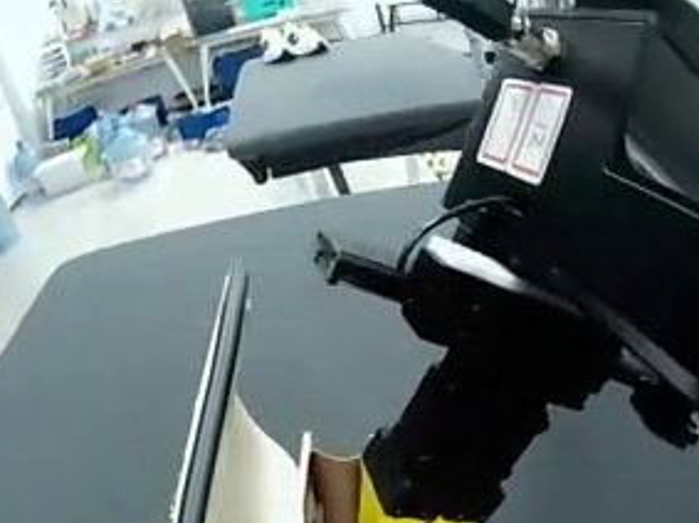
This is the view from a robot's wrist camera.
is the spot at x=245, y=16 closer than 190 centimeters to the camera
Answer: No.
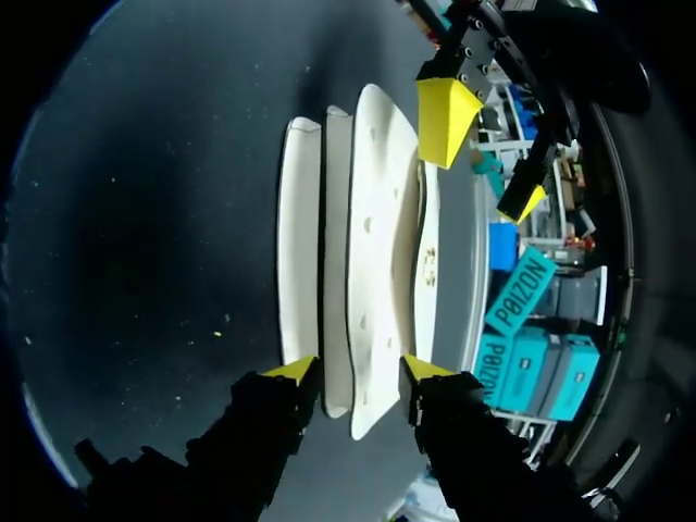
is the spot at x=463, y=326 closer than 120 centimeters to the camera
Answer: Yes.
